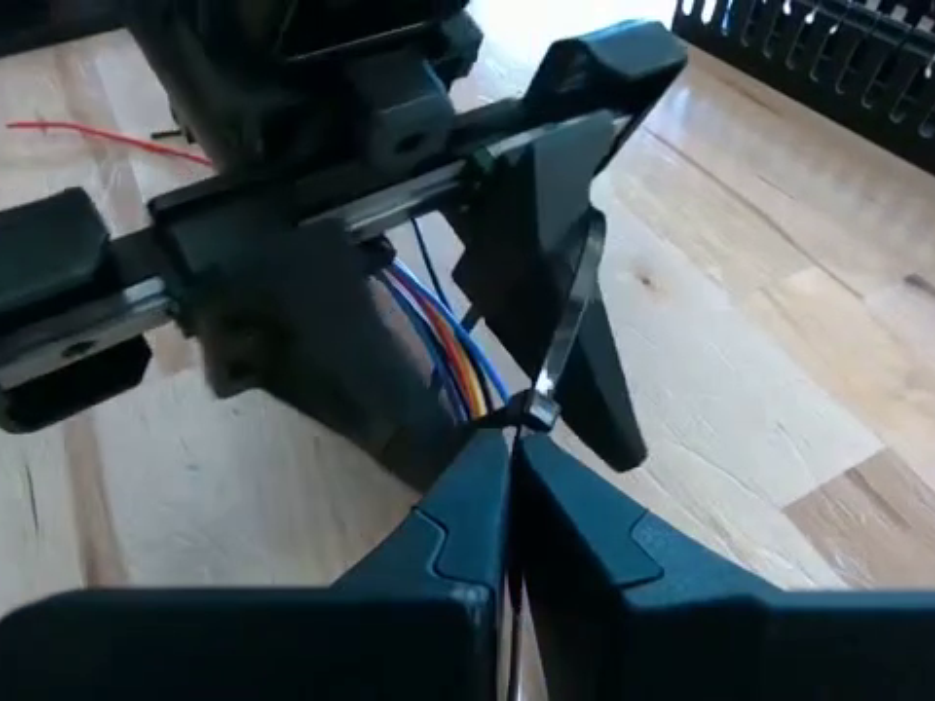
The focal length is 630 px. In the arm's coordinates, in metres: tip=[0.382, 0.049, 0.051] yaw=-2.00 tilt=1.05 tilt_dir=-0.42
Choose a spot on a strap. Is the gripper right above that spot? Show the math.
Strap: at (569, 314)
Going straight down, the gripper lands at: (500, 588)
Error right in the picture ≈ 0.014 m
Error up in the picture ≈ 0.035 m
Picture right, in the arm's axes = (cos(yaw), sin(yaw)) = (cos(-2.00), sin(-2.00)) = (-0.416, -0.909)
Picture up, in the arm's axes = (-sin(yaw), cos(yaw)) = (0.909, -0.416)
Move = error right × picture right + error up × picture up = 0.014 × (-0.416, -0.909) + 0.035 × (0.909, -0.416) = (0.026, -0.027) m
Goal = tip + move = (0.382, 0.049) + (0.026, -0.027) = (0.408, 0.022) m
Distance to move = √(0.026² + (-0.027)²) = 0.037 m
Lined up (within 0.02 m)? 0.037 ≥ 0.02, so no
